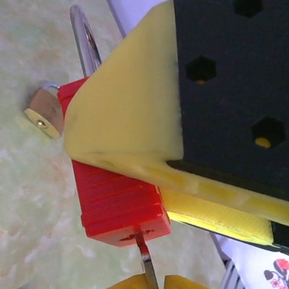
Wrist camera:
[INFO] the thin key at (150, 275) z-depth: 8.0 cm
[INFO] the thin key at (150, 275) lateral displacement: Left 0.2 cm
